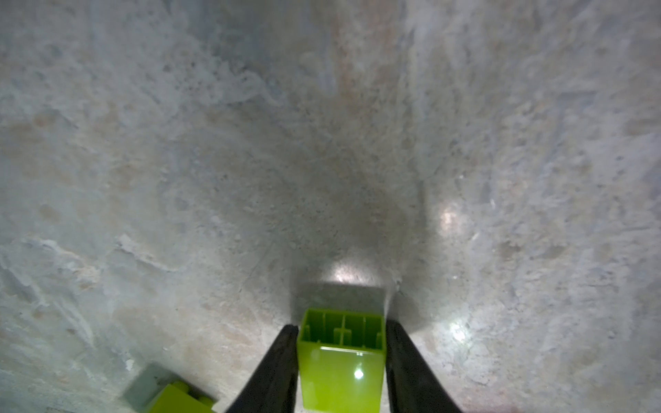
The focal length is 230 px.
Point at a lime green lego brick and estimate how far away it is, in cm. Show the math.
Pixel: (341, 345)
Opposite edges: (298, 359), (384, 365)
Size in the image = sqrt((384 - 298)^2 + (365 - 359)^2) = 86 px
Physical size ≈ 3.0 cm
Distance = focal length * physical size / size in the image = 230 * 3.0 / 86 = 8.0 cm
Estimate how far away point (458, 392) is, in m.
0.107
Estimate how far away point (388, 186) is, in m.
0.072
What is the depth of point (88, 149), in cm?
7.6
